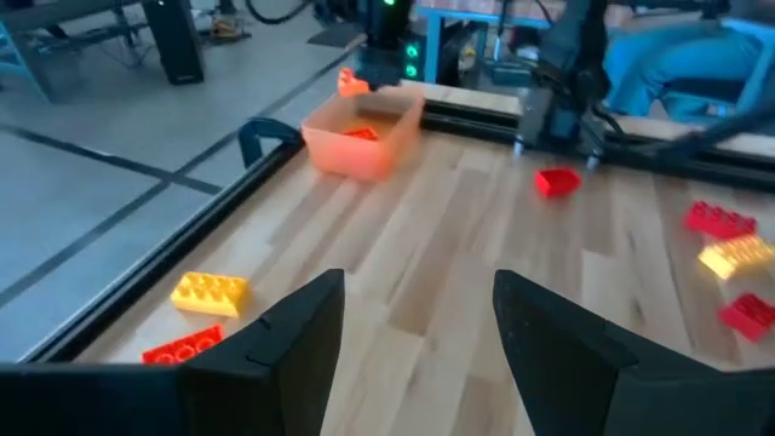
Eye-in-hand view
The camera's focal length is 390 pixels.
The red block seen at 724,224 won't move. To reach it, does the yellow brick seen at 208,294 go up or down in the image?
(1) up (2) down
1
In the photo, is the yellow brick seen at 208,294 further right or further left than the red block seen at 724,224?
(1) left (2) right
1
From what you can see, is the yellow brick seen at 208,294 too wide to fit between fingers opened to 5.3 cm?
(1) Yes (2) No
2
